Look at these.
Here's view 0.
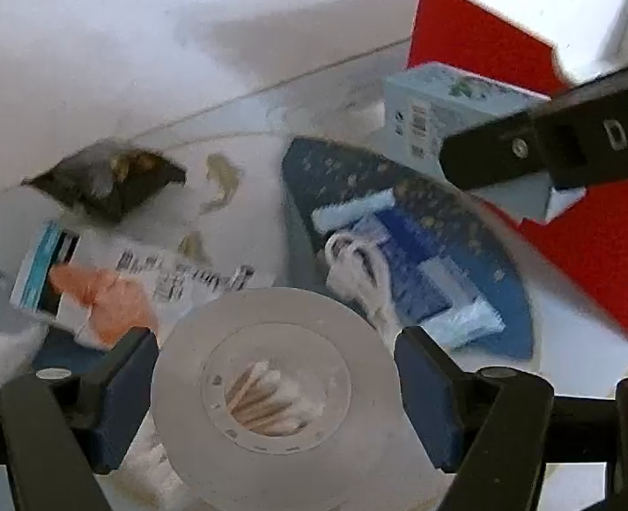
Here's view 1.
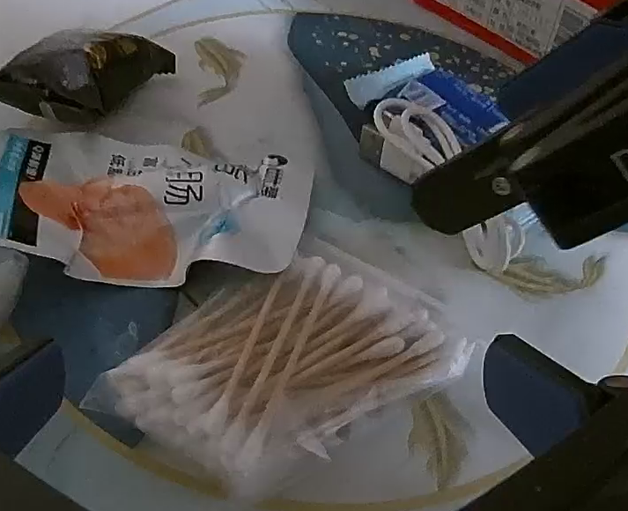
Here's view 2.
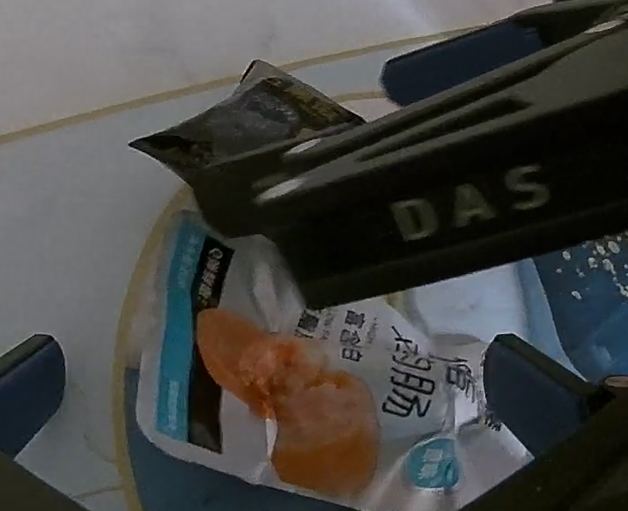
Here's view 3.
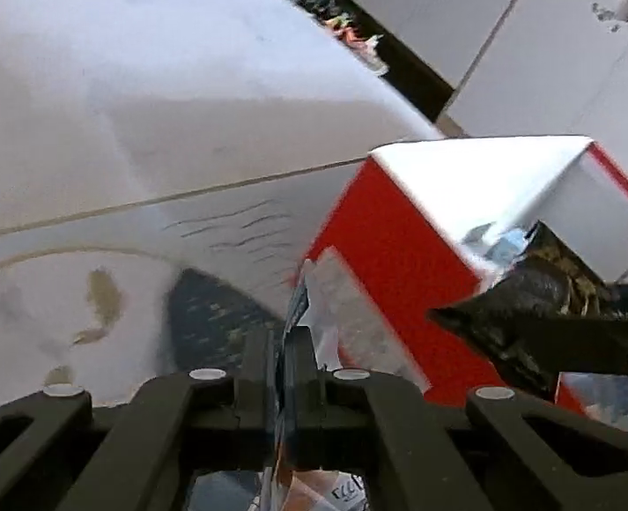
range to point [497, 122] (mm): 2146
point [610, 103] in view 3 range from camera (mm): 1858
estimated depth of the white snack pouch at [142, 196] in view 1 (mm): 203
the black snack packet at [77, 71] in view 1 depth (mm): 222
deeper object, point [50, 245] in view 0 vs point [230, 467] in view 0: point [50, 245] in view 0
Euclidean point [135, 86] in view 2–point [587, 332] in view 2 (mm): 176
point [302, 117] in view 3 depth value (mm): 535
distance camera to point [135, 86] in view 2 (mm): 210
